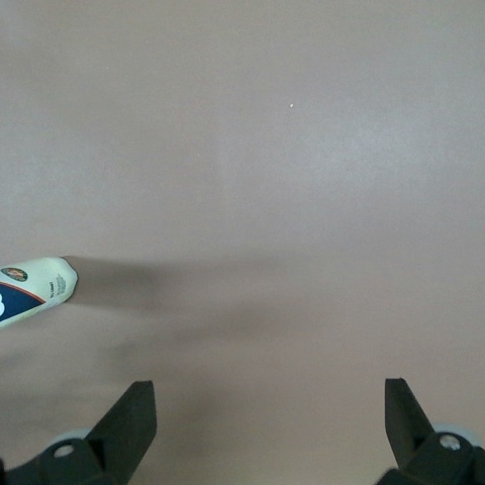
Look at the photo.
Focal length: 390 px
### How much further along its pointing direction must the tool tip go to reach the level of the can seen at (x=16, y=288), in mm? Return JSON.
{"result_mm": 300}

